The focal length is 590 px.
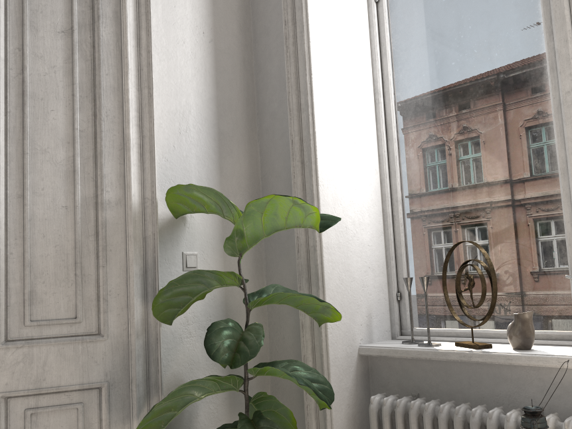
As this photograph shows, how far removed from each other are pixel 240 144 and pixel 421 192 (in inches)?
34.5

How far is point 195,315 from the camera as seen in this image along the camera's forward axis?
96.6 inches

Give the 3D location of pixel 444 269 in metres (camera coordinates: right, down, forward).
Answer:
(0.68, 0.24, 2.55)

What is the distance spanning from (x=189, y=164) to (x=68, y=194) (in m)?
0.52

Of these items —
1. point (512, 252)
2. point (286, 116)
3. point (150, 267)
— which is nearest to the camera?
point (150, 267)

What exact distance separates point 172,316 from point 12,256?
2.04 ft

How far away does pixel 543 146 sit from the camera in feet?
7.87

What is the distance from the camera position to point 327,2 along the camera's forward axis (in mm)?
2760

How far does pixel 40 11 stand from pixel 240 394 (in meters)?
1.78

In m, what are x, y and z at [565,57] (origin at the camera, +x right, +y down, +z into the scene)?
(1.08, -0.61, 2.31)

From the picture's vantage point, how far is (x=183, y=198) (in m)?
2.33

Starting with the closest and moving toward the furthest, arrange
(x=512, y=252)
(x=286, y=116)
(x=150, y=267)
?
1. (x=150, y=267)
2. (x=512, y=252)
3. (x=286, y=116)

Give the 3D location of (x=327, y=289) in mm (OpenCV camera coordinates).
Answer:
(178, 322, 2514)

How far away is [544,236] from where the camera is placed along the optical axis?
2381 mm

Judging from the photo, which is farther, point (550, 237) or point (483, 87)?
point (483, 87)

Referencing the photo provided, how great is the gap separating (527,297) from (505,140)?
0.66 metres

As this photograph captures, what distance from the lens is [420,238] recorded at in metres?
2.77

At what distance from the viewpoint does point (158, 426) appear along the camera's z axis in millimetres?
2025

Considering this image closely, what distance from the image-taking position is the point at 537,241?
2397 mm

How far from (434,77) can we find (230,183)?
107 cm

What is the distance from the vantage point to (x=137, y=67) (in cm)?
239

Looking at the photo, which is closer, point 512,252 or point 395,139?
point 512,252

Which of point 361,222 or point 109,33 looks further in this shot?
point 361,222
